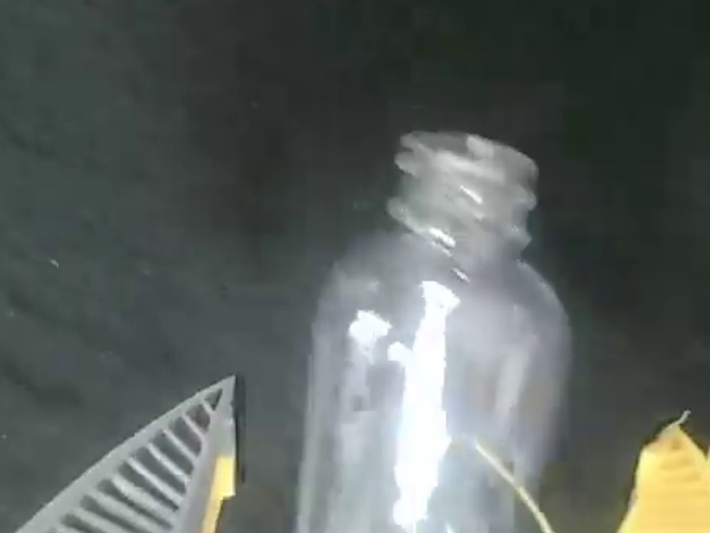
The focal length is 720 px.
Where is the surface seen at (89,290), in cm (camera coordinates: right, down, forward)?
(-5.7, 0.5, 15.2)

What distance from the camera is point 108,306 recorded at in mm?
153

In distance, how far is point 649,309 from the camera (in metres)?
0.14

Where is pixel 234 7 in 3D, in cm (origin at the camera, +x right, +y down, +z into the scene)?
(-2.2, -4.7, 13.2)

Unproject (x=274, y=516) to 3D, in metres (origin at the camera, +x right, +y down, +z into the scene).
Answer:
(-0.019, 0.059, 0.168)

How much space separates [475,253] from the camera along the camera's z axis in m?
0.13

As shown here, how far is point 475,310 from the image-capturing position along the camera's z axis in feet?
0.44

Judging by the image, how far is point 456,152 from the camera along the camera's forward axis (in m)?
0.14

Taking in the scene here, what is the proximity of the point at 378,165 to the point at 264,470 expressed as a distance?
75mm

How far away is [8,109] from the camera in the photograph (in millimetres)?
141

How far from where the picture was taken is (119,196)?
0.14m

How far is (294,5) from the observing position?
0.430 ft

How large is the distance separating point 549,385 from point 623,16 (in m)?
0.07

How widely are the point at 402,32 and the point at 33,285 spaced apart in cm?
9.2

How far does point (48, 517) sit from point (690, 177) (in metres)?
0.12

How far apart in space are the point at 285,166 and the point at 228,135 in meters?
0.01

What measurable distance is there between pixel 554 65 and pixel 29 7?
0.10 meters

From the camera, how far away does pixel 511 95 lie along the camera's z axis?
0.13 meters
